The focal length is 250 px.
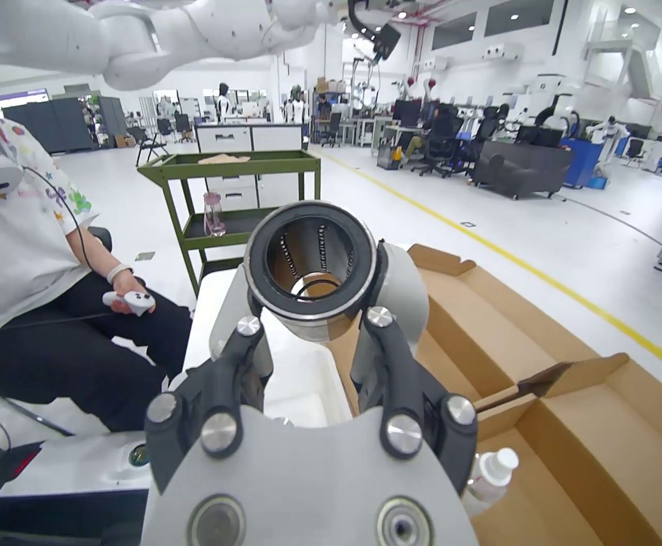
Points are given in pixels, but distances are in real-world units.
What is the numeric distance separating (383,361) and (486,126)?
4.340 metres

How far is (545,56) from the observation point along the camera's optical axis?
361.1 cm

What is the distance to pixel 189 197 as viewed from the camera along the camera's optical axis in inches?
51.18

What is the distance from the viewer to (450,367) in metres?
0.392

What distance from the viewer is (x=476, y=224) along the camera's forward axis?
2255 millimetres

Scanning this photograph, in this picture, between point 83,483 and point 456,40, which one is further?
point 456,40

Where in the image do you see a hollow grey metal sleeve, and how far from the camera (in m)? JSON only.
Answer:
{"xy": [310, 318], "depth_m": 0.097}

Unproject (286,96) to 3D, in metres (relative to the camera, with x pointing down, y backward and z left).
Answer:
(-3.633, -5.366, 0.845)

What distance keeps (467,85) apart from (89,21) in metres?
6.495

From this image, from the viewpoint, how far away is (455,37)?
4809mm

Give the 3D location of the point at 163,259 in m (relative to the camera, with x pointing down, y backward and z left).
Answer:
(-0.017, -1.763, 1.164)

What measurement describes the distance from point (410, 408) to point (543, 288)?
1.926 metres

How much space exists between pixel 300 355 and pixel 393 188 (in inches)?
126.50

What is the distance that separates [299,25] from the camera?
1.376 feet

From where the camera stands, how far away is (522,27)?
3849mm

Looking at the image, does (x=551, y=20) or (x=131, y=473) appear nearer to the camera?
(x=131, y=473)

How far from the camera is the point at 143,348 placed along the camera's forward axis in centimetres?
68.2

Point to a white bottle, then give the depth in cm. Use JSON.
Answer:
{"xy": [491, 472], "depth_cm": 18.4}

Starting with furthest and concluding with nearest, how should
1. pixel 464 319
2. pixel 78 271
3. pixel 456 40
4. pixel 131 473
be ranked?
1. pixel 456 40
2. pixel 78 271
3. pixel 131 473
4. pixel 464 319
